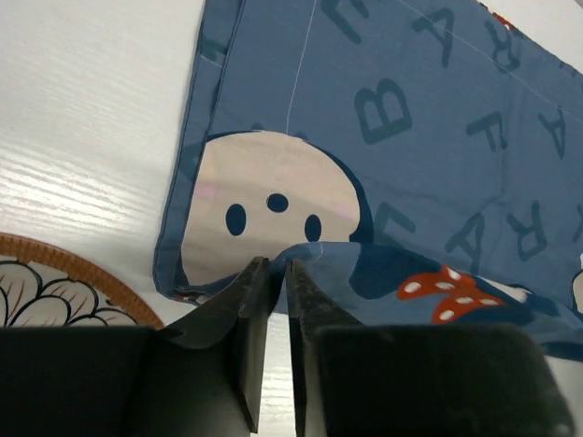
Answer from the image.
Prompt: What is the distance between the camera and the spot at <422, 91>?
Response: Approximately 32.1 cm.

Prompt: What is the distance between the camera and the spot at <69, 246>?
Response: Approximately 19.1 cm.

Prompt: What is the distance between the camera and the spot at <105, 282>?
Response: Approximately 19.0 cm.

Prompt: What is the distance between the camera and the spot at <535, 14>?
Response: Approximately 42.3 cm.

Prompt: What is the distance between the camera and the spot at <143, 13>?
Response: Approximately 21.8 cm.

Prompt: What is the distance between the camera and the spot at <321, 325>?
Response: Approximately 8.0 cm.

